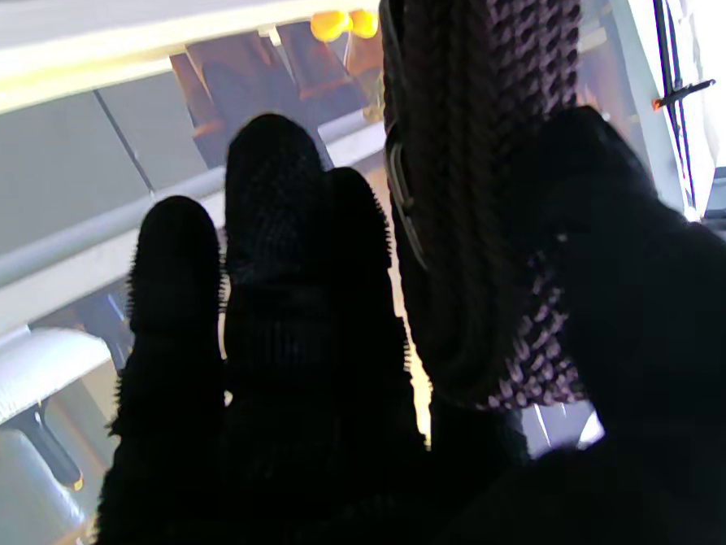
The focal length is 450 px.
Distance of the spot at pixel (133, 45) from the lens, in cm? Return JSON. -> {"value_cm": 34.2}
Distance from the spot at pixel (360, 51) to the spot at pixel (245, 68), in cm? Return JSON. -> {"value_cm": 14.7}
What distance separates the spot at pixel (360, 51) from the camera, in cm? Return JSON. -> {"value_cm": 48.5}
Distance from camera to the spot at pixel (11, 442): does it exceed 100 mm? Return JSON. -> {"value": true}
